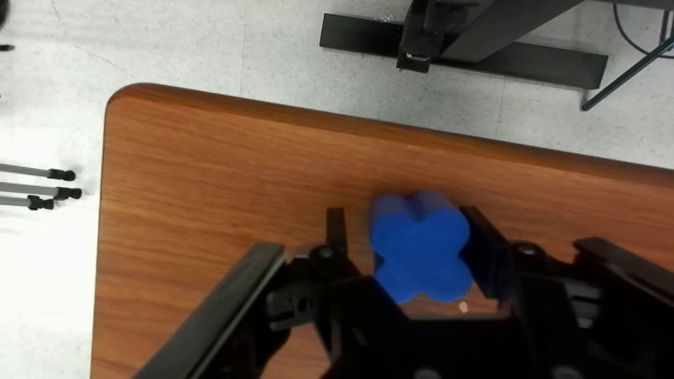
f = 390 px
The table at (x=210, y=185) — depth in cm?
18.9 cm.
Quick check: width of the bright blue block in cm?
3.6 cm.
